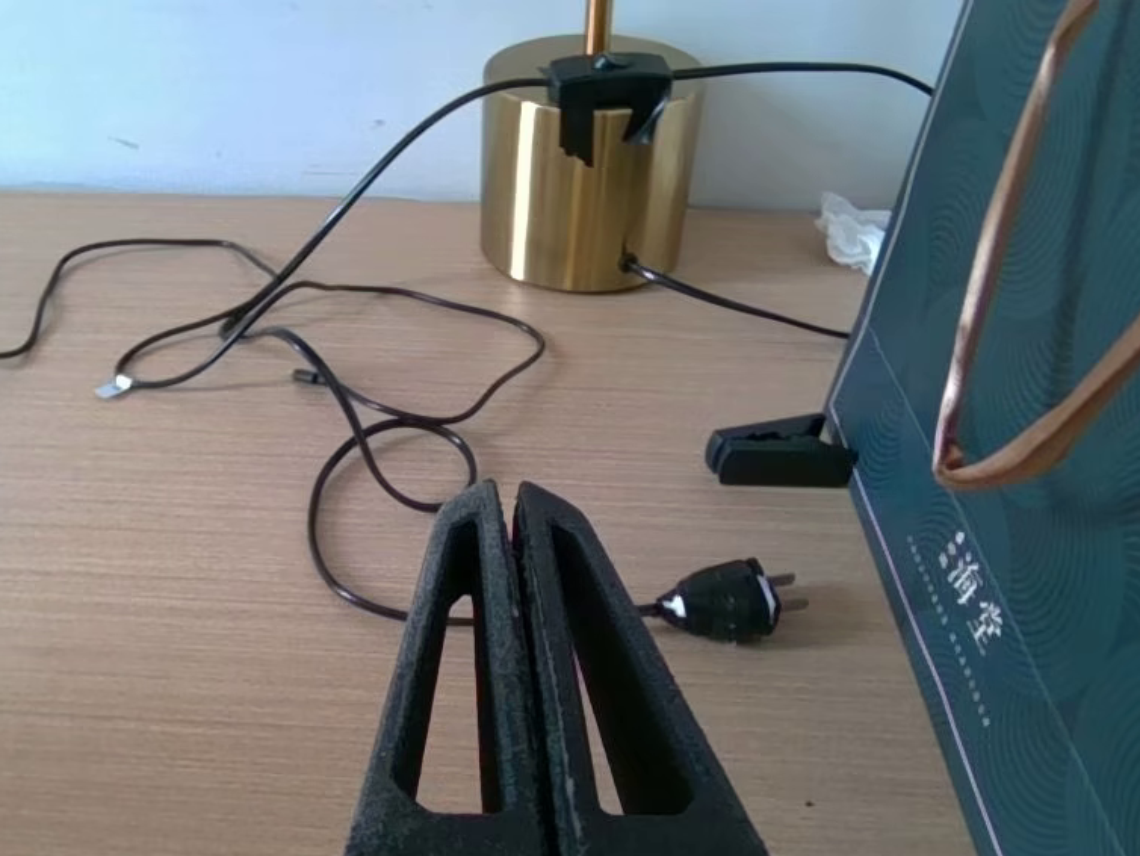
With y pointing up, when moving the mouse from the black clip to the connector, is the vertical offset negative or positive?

negative

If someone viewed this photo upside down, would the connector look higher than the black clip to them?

yes

